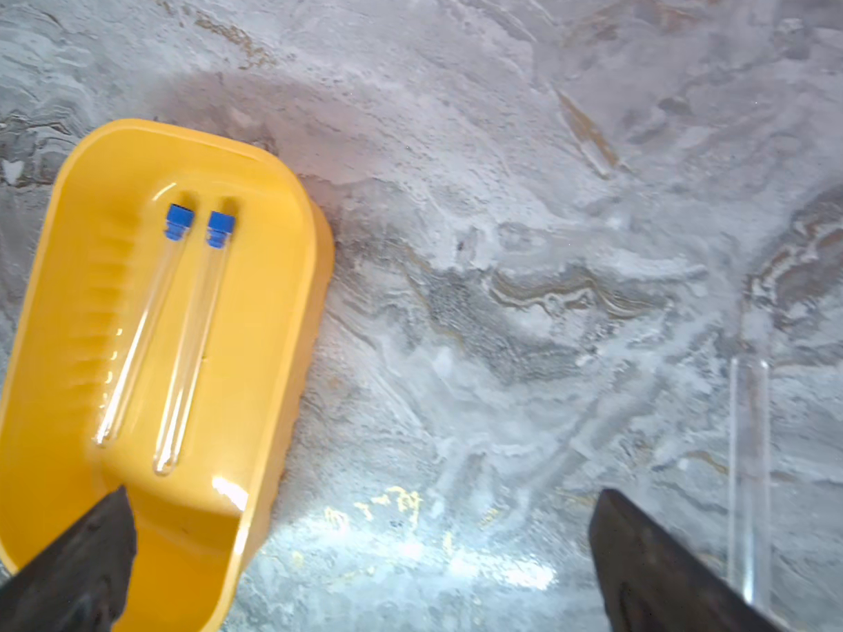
Between the yellow bin @ 141,168 and the blue cap @ 219,223, the object the gripper's fingertips would have to travel farther to reach is the yellow bin.
To come in line with the gripper, the test tube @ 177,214 has to travel across the image to the right.
